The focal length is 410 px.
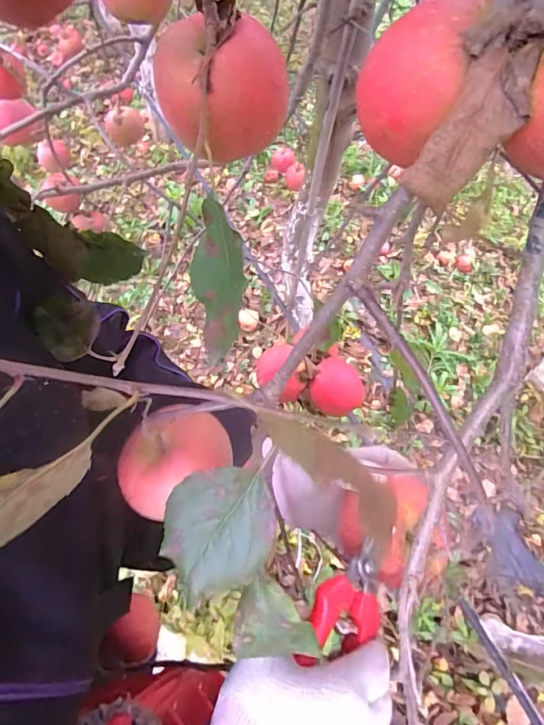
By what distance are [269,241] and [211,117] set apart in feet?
5.000

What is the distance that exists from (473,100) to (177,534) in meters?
0.206

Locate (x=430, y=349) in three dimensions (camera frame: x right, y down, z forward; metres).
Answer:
(0.558, -0.071, 1.457)

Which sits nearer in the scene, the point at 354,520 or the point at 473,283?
the point at 354,520

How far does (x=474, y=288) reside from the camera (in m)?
1.592

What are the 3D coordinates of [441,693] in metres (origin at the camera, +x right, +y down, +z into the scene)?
(0.398, 0.744, 1.136)

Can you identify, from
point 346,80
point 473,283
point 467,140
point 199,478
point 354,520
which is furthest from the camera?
point 473,283

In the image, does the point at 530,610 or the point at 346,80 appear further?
the point at 530,610

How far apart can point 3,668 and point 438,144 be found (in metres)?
0.297

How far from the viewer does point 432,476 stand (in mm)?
251

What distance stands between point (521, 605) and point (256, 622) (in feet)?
3.957

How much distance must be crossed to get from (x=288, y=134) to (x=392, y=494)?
2.000m

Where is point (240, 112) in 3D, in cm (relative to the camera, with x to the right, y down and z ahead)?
(-1.8, -14.4, 21.1)

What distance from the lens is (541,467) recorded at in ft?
4.343

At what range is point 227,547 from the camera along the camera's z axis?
184 mm

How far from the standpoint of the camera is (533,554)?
4.009 feet

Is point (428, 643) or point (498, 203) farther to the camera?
point (498, 203)

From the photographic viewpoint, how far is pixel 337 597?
0.975 feet

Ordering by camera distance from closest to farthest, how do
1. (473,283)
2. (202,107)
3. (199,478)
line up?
(199,478) < (202,107) < (473,283)

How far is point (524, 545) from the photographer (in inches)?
48.40

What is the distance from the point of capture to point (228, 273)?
208 millimetres

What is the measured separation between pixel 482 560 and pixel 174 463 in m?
1.207

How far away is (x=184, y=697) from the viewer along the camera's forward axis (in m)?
0.395
